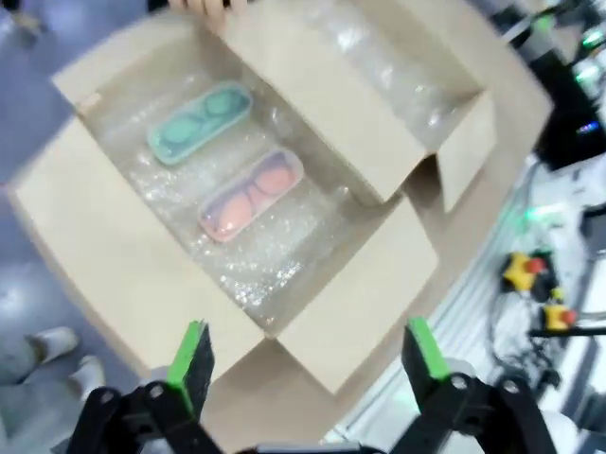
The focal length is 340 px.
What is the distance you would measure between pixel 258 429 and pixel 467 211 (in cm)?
53.1

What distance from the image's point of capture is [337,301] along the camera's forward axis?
1.283ft

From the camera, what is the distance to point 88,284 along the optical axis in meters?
0.334

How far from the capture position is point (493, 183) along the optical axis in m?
0.661

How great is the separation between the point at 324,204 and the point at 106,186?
31.0 centimetres

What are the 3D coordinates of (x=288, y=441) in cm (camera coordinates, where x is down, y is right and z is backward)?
(28.3, -3.1, -43.6)

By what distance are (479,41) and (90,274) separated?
107.4 centimetres

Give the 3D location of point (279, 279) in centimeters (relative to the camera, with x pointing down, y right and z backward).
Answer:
(4.9, -4.2, -47.3)

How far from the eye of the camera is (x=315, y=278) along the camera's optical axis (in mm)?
434

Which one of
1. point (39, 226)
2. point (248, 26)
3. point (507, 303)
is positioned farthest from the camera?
point (507, 303)

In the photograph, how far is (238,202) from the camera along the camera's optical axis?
1.554 ft

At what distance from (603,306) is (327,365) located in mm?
1357

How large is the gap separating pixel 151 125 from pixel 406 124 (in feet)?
1.427

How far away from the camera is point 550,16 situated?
4.677 ft

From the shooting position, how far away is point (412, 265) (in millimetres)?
446

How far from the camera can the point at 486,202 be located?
0.639 metres

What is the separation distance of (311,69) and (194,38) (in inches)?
7.18

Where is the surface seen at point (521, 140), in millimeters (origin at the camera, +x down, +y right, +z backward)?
(-269, 546, -740)

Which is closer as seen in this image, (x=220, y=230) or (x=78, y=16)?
(x=220, y=230)

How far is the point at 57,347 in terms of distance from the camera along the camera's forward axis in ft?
3.114

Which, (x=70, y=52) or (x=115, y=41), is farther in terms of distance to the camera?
(x=70, y=52)

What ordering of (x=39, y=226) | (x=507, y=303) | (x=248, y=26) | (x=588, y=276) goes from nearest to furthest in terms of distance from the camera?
1. (x=39, y=226)
2. (x=248, y=26)
3. (x=507, y=303)
4. (x=588, y=276)
